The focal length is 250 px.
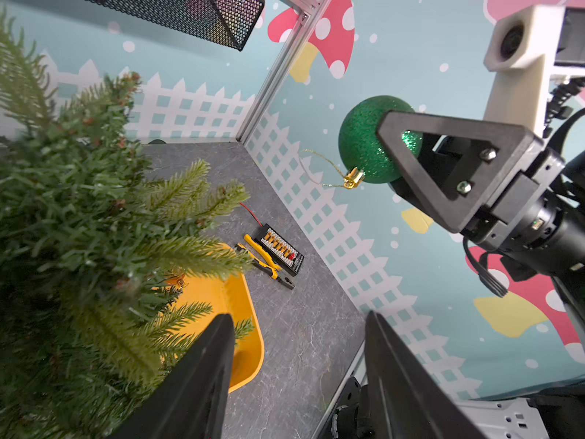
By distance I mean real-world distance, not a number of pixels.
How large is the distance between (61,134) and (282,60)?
705mm

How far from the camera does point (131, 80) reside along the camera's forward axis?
0.421ft

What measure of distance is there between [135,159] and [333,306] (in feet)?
2.22

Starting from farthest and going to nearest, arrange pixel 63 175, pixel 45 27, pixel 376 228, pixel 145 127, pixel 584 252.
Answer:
1. pixel 376 228
2. pixel 145 127
3. pixel 45 27
4. pixel 584 252
5. pixel 63 175

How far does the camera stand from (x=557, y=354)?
0.54m

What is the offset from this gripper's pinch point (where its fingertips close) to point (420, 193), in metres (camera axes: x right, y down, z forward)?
(0.080, -0.064, 0.059)

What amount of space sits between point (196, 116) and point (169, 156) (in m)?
0.13

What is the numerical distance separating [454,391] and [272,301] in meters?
0.58

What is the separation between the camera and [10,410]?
14.6 centimetres

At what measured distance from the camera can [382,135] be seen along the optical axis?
150mm

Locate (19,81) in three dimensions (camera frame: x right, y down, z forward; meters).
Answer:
(-0.154, -0.073, 0.138)

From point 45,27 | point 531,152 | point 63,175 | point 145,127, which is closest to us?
point 63,175

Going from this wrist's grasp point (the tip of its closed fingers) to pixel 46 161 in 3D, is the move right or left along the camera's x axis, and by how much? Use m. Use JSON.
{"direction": "left", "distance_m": 0.115}

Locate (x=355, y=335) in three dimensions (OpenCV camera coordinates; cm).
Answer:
(18.1, 31.2, 71.2)

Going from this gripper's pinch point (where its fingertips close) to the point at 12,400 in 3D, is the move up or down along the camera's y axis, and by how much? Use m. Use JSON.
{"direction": "down", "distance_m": 0.050}

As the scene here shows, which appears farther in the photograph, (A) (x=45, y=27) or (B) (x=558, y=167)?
(A) (x=45, y=27)

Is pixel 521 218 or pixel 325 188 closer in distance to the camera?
pixel 521 218

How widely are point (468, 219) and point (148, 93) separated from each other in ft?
2.08

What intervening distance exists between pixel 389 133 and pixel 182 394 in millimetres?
153

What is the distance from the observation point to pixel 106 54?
438 mm

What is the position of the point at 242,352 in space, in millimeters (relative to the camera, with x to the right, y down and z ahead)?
(-95, 235, 471)

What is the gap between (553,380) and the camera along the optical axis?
56.2 cm

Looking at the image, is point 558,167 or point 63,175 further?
point 558,167

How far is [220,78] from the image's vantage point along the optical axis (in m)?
0.63

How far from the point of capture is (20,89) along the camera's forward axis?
13.8 centimetres

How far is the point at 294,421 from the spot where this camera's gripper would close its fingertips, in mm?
496

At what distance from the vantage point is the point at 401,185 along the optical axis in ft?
0.57
